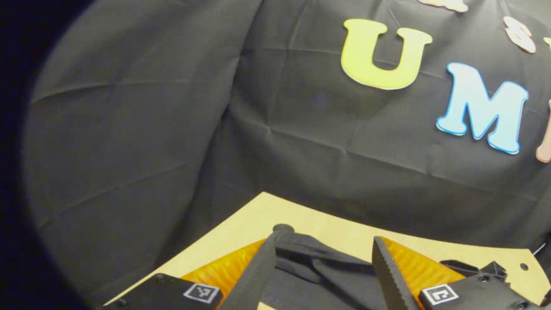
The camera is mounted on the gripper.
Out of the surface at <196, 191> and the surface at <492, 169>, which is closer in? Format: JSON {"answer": "surface at <492, 169>"}
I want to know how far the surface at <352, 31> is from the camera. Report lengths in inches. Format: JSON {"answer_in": 25.5}
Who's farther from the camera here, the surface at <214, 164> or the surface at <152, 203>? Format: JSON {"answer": "surface at <214, 164>"}
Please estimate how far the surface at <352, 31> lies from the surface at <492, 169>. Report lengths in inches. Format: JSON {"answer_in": 33.7}
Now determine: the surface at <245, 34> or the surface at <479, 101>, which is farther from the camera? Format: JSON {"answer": "surface at <245, 34>"}
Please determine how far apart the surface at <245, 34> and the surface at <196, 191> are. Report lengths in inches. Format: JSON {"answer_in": 39.7}
